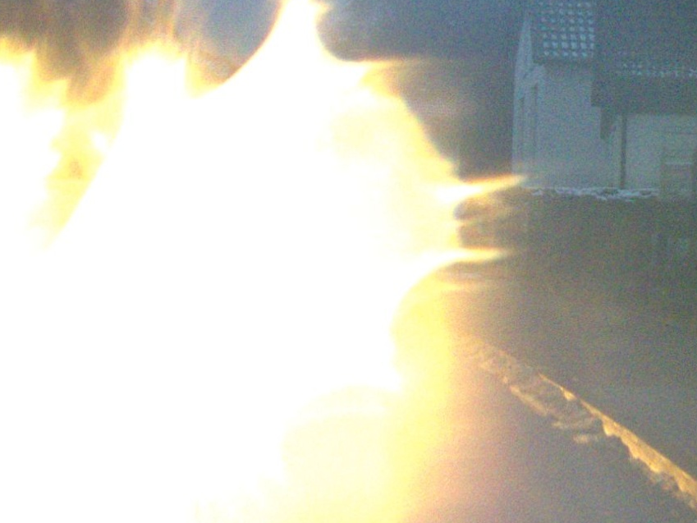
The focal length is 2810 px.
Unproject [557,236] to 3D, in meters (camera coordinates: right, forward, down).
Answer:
(3.65, 49.17, -0.44)

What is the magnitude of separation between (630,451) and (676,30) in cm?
4357

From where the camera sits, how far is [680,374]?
21.3 metres

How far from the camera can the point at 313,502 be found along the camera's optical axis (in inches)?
511

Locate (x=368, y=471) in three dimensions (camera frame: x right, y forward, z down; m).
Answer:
(0.10, 14.71, 1.09)

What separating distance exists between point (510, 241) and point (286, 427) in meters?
32.1

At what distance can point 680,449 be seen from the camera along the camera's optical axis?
1541 cm

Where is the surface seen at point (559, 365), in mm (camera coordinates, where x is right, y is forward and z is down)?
(1613, 21508, 792)

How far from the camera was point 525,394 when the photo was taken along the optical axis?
792 inches

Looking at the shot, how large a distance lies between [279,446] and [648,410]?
2904 mm

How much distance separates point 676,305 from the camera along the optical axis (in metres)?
29.9

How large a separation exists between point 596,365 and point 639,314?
9.73 meters

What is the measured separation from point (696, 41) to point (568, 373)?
38804 mm

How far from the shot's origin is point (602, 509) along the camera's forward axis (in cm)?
1325

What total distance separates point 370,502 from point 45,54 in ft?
201

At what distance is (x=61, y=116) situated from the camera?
239 ft

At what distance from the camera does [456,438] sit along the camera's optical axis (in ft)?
54.8

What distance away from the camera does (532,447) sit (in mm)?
16506
